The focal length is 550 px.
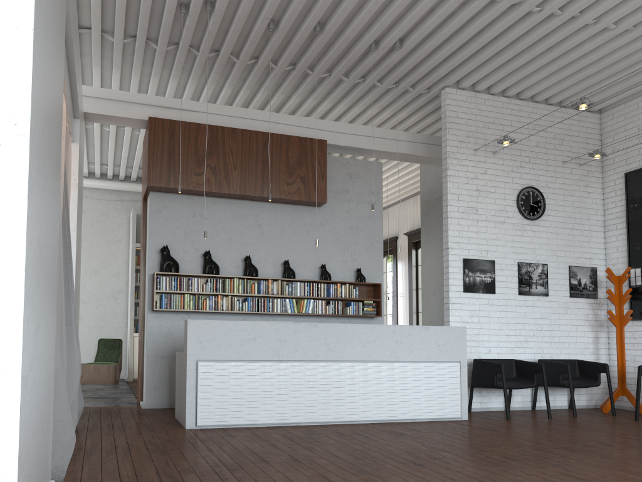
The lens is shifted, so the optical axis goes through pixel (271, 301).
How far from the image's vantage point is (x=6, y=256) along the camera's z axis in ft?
6.58

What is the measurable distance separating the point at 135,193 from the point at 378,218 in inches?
258

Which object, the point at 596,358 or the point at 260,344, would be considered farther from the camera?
the point at 596,358

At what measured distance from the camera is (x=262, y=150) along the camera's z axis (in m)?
7.71

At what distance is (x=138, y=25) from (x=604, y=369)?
24.3 ft

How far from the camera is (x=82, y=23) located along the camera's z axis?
6558 millimetres

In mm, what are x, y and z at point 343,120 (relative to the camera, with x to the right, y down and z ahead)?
(1234, -2988, 9041)

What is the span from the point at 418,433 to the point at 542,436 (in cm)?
125

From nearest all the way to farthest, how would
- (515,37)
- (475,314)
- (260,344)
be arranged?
(260,344) < (515,37) < (475,314)

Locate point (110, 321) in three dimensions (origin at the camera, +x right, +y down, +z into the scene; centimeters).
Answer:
(-363, 43, 1245)

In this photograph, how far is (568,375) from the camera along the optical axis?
722cm

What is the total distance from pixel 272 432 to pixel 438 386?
2.29m

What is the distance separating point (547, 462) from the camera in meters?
4.38

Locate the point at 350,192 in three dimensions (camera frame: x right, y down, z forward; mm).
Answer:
(1239, -1662, 8389)

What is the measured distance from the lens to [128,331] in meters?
12.3

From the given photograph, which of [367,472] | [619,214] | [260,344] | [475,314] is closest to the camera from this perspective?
[367,472]

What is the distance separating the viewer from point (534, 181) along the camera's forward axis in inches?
320

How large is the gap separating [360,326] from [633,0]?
4523 millimetres

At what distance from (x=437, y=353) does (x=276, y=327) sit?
6.82ft

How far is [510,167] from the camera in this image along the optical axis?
801cm

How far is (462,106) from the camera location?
7824 mm

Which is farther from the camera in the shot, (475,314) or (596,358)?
(596,358)

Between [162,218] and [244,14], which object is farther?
[162,218]
